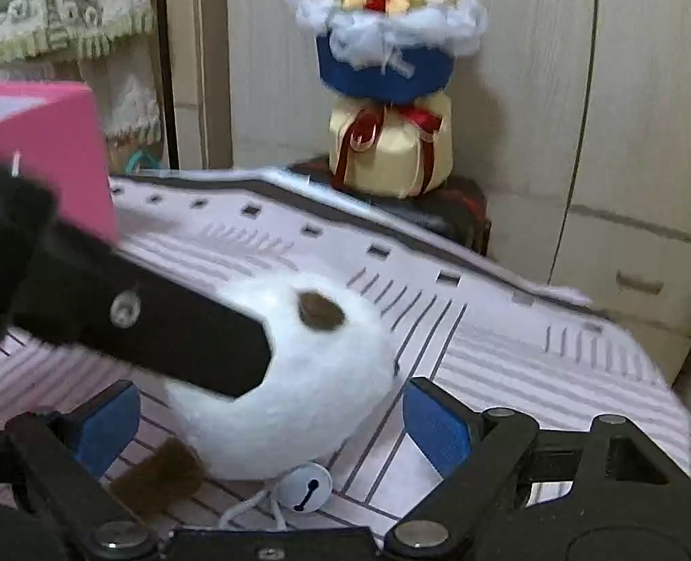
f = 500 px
Q1. Can you tell how far the spot at pixel [497, 161] is from the camera (metres)?
A1. around 0.87 m

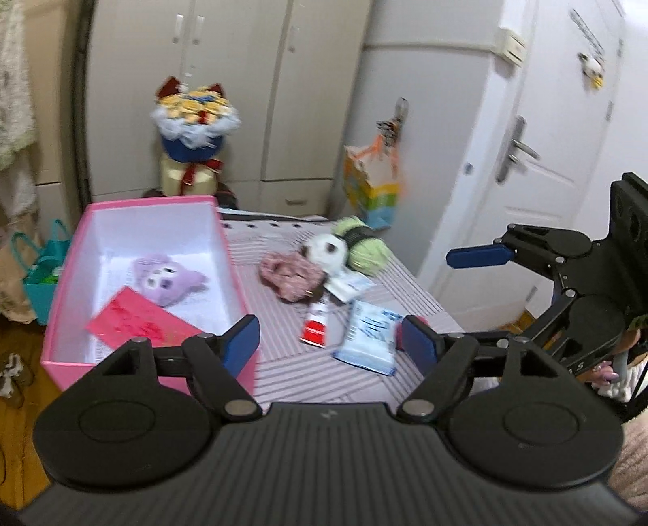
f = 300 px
Q2. Can you tell how far the spot at pixel [92, 147] is from the camera (metres)?
A2. around 0.77 m

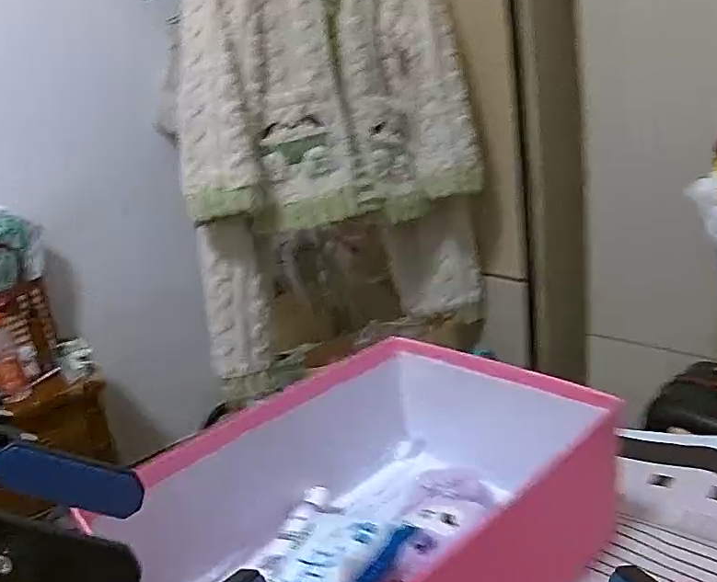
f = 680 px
Q3. Can you tell how far the spot at pixel [676, 572] is from the camera (metres)?
A3. around 0.39 m

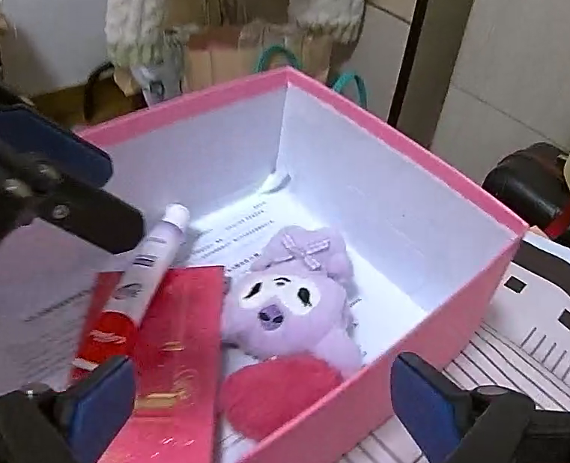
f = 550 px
Q4. Can you tell how far the spot at pixel [197, 122] is from the camera (metres)?
A4. around 0.35 m

